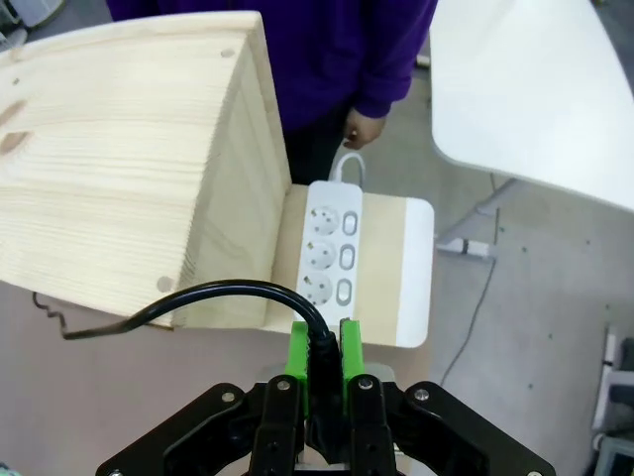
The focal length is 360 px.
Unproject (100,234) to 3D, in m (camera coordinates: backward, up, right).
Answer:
(-0.169, 0.006, -0.117)

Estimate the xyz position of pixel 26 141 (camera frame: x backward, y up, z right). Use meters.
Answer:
(-0.186, 0.074, -0.206)

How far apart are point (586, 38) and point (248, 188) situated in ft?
3.420

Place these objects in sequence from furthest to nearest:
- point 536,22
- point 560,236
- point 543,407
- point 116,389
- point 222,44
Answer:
point 560,236 > point 543,407 > point 536,22 > point 116,389 > point 222,44

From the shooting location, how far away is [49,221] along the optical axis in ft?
0.562

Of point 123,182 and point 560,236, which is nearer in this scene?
point 123,182

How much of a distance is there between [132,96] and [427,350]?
0.467 m

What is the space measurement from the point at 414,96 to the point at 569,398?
164.7 centimetres

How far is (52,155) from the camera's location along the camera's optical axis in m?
0.182

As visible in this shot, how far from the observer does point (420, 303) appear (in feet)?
1.464

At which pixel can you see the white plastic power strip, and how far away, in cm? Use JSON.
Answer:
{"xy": [329, 249], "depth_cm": 42.4}

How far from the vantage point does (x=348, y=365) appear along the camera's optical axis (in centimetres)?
11.5

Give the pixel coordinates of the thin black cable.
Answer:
[219,290]

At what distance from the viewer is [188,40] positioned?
0.199 m

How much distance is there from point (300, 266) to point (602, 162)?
0.672 meters

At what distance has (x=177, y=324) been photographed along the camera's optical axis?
0.165m

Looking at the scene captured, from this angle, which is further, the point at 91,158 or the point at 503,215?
the point at 503,215

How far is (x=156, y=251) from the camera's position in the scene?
166mm

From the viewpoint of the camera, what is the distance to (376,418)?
0.087m
